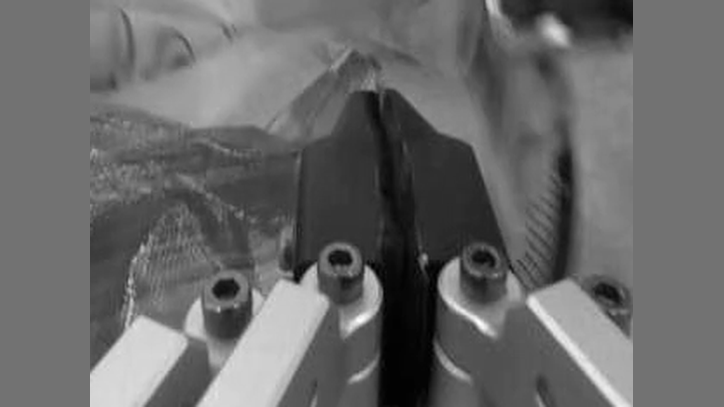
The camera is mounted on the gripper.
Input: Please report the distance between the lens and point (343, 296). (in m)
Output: about 0.09 meters
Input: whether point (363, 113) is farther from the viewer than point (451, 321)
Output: yes
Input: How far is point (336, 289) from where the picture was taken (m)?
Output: about 0.09 meters
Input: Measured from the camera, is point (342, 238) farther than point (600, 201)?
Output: no
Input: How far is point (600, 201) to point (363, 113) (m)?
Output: about 0.55 meters
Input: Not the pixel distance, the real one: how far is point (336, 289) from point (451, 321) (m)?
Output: about 0.02 meters
